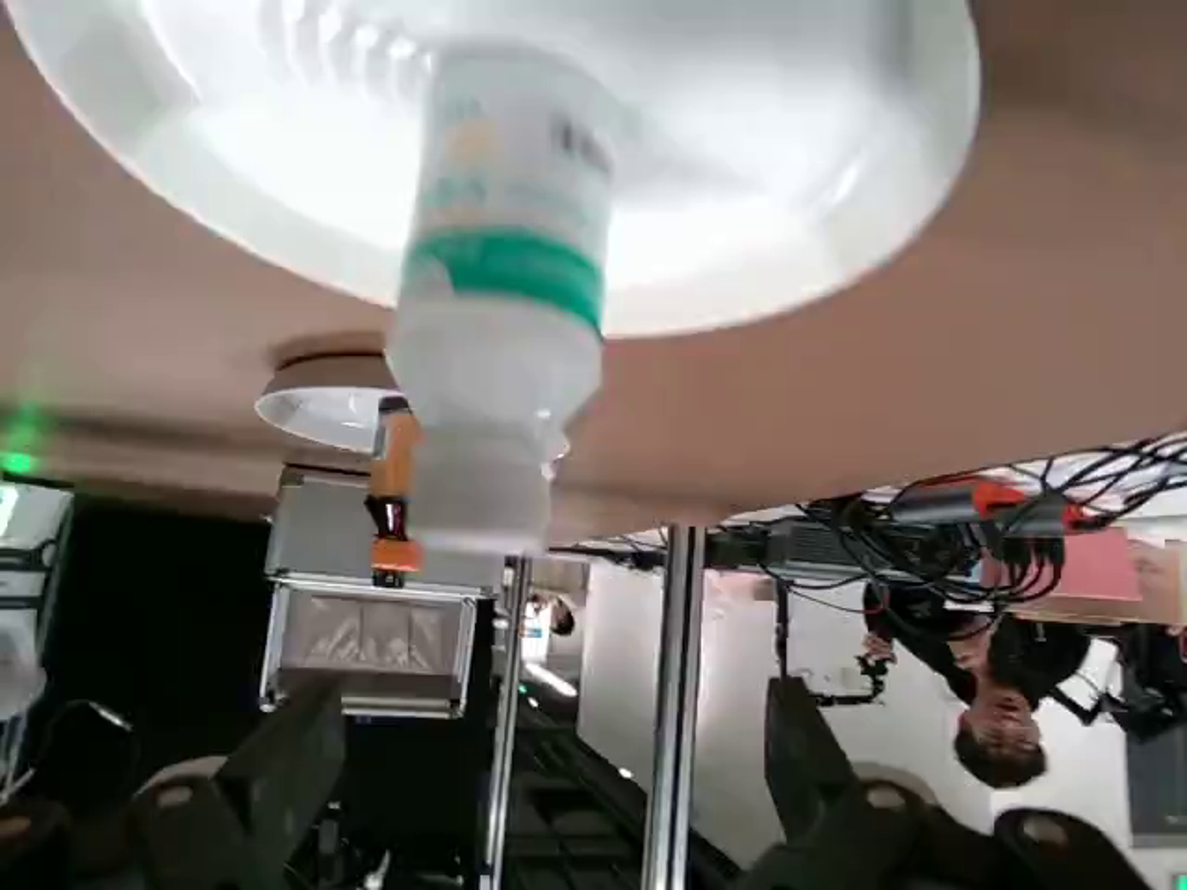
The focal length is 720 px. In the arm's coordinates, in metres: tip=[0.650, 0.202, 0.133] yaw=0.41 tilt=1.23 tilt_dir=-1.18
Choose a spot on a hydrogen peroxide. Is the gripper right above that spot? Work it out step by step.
Hydrogen peroxide: pixel (497, 297)
Where the gripper would land: (591, 159)
Error right in the picture ≈ -0.013 m
Error up in the picture ≈ 0.040 m (measured in the arm's xy plane; from this camera angle, the point appears below the landing spot)
Picture right, in the arm's axes = (cos(yaw), sin(yaw)) = (cos(0.41), sin(0.41)) = (0.917, 0.399)
Picture up, in the arm's axes = (-sin(yaw), cos(yaw)) = (-0.399, 0.917)
Move = error right · picture right + error up · picture up = -0.013 · (0.917, 0.399) + 0.040 · (-0.399, 0.917) = (-0.028, 0.031) m
Target = tip + move = (0.650, 0.202) + (-0.028, 0.031) = (0.622, 0.233) m
Length of the move = √((-0.028)² + 0.031²) = 0.042 m
Lined up (within 0.02 m)? 0.042 ≥ 0.02, so no
